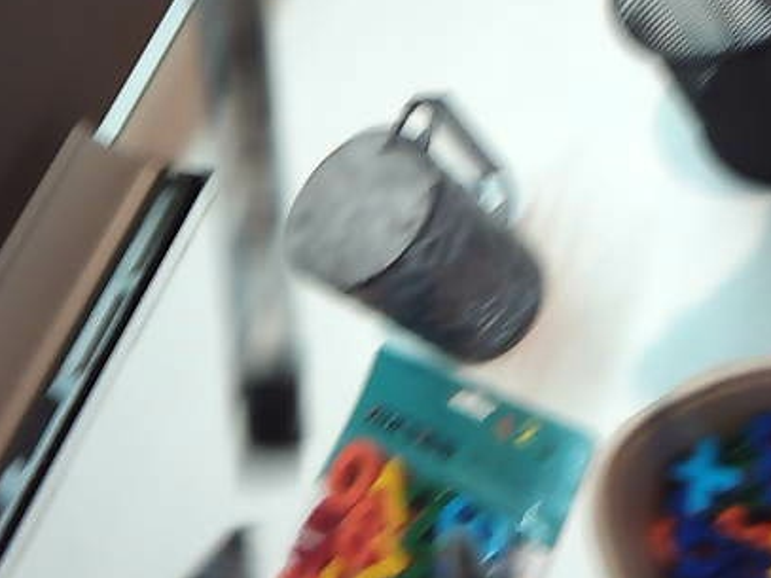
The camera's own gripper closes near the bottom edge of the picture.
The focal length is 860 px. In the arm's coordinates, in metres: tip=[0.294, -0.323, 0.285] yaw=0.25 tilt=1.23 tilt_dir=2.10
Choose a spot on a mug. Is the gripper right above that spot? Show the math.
Mug: pixel (408, 239)
Where the gripper would land: below the picture
Error right in the picture ≈ -0.106 m
Error up in the picture ≈ 0.163 m
Picture right, in the arm's axes = (cos(yaw), sin(yaw)) = (cos(0.25), sin(0.25)) = (0.969, 0.247)
Picture up, in the arm's axes = (-sin(yaw), cos(yaw)) = (-0.247, 0.969)
Move = error right × picture right + error up × picture up = -0.106 × (0.969, 0.247) + 0.163 × (-0.247, 0.969) = (-0.143, 0.132) m
New position = tip + move = (0.294, -0.323) + (-0.143, 0.132) = (0.151, -0.191) m
Length of the move = √((-0.143)² + 0.132²) = 0.195 m
Lined up (within 0.02 m)? 0.195 ≥ 0.02, so no
